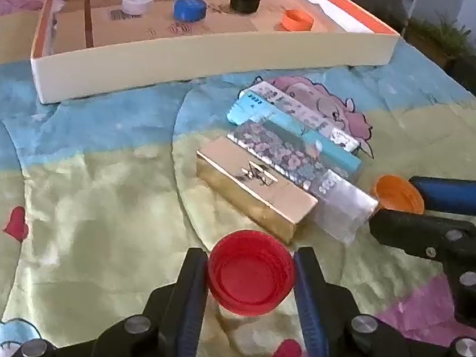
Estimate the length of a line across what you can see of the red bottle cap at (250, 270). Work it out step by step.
Physical size ≈ 3.1 cm
Edges: (246, 230), (256, 317)
Size in pixels = √((256 − 246)² + (317 − 230)²) = 88 px
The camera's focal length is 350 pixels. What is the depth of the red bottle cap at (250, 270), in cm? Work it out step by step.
Depth = focal length × physical size / size in pixels = 350 × 3.1 / 88 = 12.3 cm
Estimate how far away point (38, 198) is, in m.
0.146
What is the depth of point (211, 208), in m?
0.162
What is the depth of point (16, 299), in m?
0.110
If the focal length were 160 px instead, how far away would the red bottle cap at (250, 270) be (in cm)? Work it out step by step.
Depth = focal length × physical size / size in pixels = 160 × 3.1 / 88 = 5.6 cm
